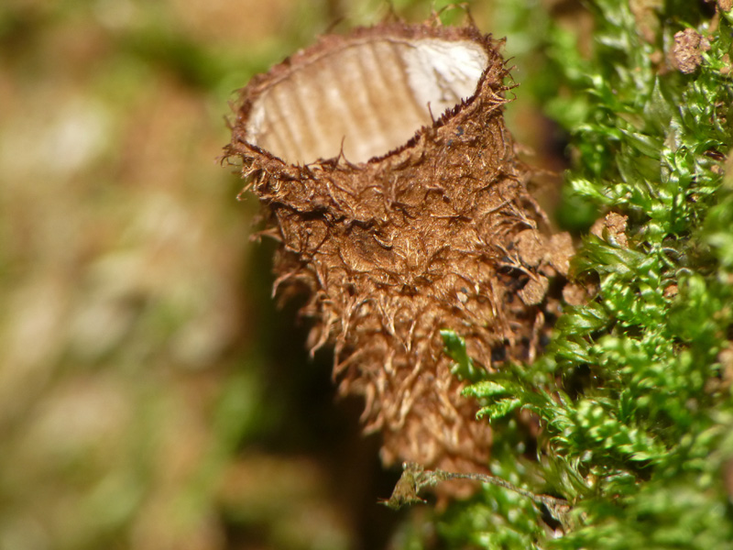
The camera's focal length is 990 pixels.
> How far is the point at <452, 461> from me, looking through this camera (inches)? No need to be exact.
1 inch
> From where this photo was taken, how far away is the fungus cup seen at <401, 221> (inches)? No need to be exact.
1 inch
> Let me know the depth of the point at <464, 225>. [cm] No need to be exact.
3 centimetres
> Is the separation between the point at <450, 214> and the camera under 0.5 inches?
No
